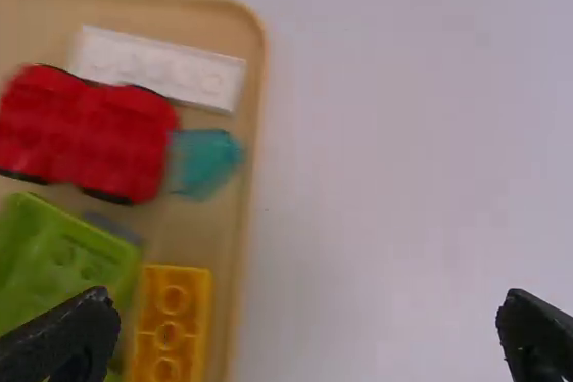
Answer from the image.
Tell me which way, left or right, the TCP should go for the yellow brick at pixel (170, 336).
From what I can see, left.
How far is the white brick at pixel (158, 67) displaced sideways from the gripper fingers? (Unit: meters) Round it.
Just about 0.08 m to the left.
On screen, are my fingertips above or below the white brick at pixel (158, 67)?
The fingertips appear below the white brick at pixel (158, 67) in the image.
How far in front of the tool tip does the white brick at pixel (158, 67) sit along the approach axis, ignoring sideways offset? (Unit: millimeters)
Around 155 mm to go.
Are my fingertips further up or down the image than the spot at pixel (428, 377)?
In the image, the fingertips appear further up.
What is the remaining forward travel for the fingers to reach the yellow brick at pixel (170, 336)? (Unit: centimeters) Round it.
Approx. 6 cm.
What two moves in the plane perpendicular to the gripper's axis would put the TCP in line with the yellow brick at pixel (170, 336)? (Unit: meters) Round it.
Move 0.06 m to the left and 0.08 m down.
